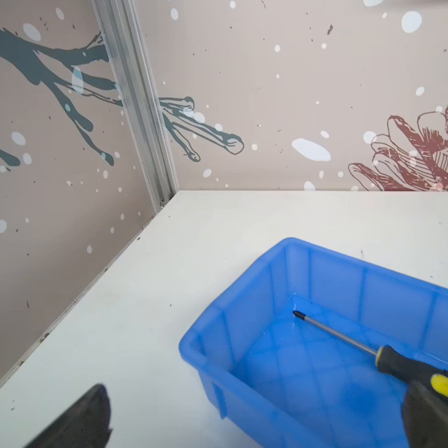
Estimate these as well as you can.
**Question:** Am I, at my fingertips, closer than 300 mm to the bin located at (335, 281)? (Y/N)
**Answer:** Y

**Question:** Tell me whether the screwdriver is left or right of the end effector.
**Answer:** I'm going with right.

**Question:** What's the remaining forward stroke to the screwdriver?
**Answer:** The screwdriver is 66 mm ahead.

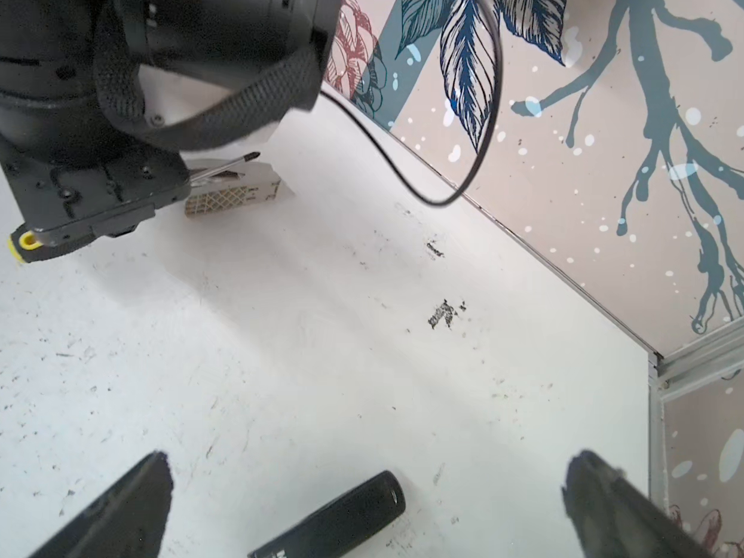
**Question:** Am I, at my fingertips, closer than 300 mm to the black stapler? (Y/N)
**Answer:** Y

